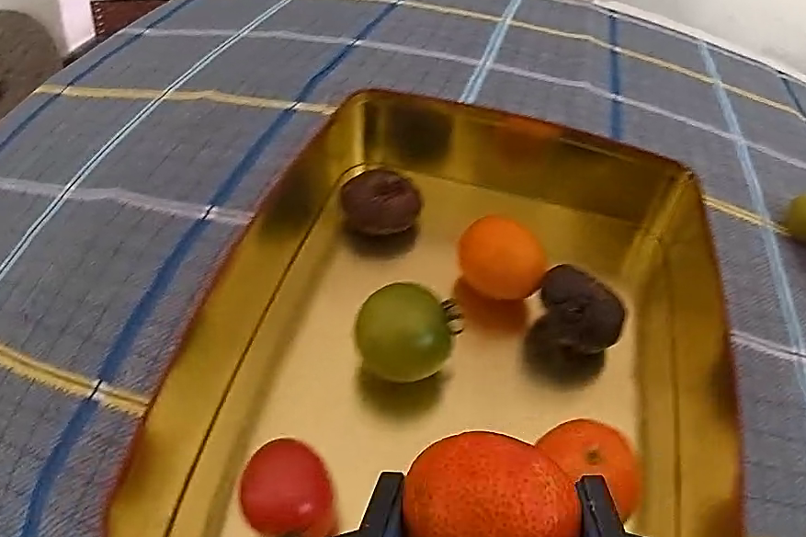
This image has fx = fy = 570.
the red tomato at (284,489) distance from the green tomato at (402,327) ... 0.07m
the green tomato at (402,327)_width ... 0.03m
nearer of the green tomato at (402,327) and the red tomato at (284,489) ... The red tomato
estimated width of the dark brown fruit at (381,202) ... 0.04m
